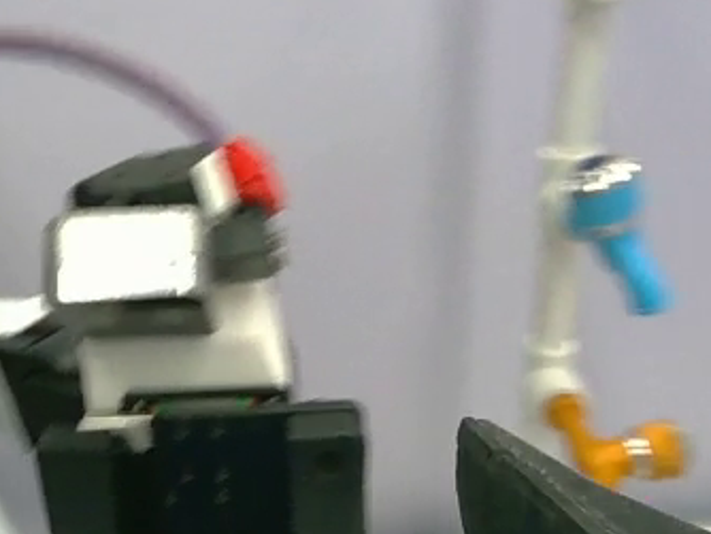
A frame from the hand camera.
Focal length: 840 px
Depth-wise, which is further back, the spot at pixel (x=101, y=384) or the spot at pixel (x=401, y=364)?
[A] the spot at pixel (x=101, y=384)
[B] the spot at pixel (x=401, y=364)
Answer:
B
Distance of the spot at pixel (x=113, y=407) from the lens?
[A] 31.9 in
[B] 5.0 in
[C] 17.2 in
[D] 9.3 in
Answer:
D
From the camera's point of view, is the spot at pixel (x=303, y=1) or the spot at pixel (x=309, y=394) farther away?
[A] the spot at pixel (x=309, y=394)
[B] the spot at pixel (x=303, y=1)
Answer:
A
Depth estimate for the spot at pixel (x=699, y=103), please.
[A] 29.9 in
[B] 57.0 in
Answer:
A
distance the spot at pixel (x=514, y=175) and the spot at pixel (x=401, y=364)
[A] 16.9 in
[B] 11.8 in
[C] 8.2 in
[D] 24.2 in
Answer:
C
